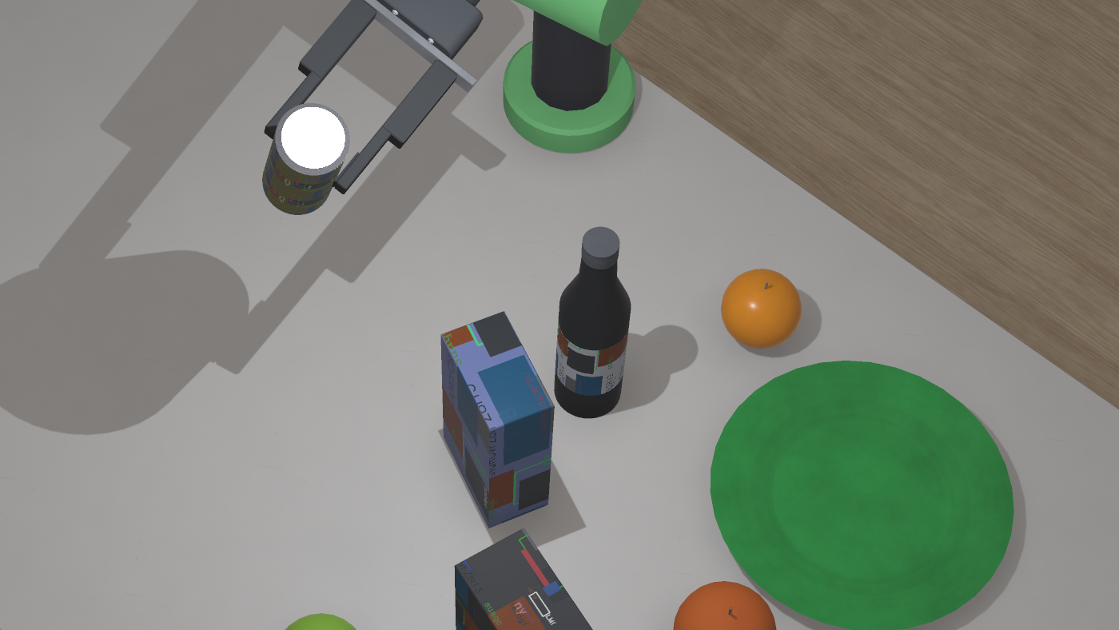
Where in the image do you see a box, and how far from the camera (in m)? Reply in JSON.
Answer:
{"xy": [496, 418], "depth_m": 1.594}

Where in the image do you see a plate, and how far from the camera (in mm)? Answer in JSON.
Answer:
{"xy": [862, 496], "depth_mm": 1757}

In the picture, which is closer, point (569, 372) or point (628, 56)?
point (569, 372)

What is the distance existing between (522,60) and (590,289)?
0.396 metres

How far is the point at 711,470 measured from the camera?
5.742 ft

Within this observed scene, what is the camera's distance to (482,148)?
1951 mm

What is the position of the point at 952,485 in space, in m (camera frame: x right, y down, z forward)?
(0.342, 0.148, 1.763)

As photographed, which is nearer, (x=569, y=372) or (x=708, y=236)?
(x=569, y=372)

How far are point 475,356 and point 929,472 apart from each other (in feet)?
1.412

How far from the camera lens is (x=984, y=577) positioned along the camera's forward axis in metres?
1.705

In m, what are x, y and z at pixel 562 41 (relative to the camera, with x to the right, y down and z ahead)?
(0.003, -0.250, 1.852)

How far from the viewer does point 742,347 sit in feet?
6.035

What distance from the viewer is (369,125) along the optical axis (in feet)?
6.433

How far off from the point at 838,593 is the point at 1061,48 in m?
1.536

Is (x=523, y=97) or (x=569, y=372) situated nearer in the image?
(x=569, y=372)

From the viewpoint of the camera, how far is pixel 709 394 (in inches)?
71.31

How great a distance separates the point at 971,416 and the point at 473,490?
44.5 centimetres

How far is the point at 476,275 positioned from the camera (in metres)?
1.872

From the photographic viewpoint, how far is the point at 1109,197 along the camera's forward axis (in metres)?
2.859
